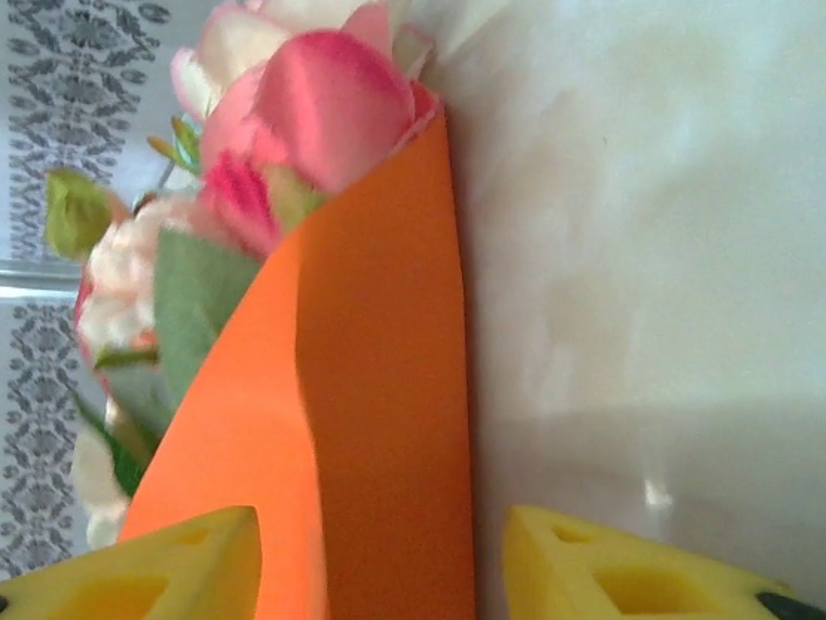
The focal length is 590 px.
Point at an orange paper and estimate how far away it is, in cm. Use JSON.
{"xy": [323, 412], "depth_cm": 10.7}
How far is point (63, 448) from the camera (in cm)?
66.8
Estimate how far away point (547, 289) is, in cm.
11.5
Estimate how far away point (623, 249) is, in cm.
10.1
